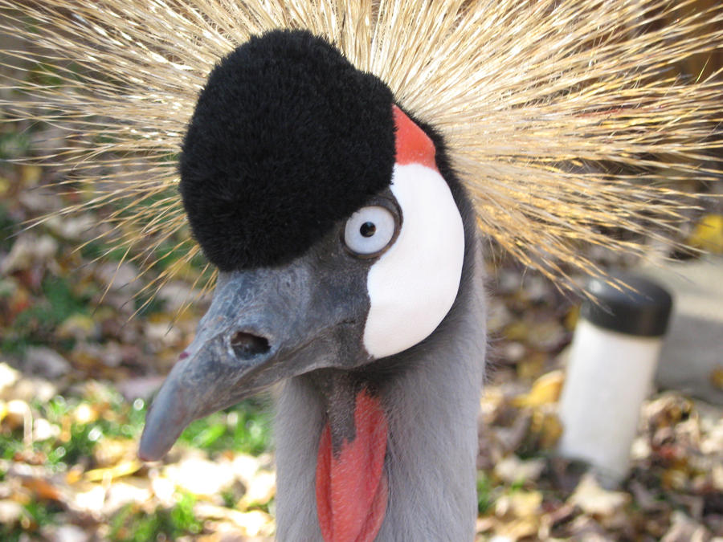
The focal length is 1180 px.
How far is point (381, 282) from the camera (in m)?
0.639
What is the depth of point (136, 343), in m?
1.545
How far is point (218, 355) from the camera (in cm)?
59.2
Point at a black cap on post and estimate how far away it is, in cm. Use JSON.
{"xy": [628, 306], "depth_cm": 123.1}
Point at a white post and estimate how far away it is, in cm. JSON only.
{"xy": [611, 372], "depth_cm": 127.2}
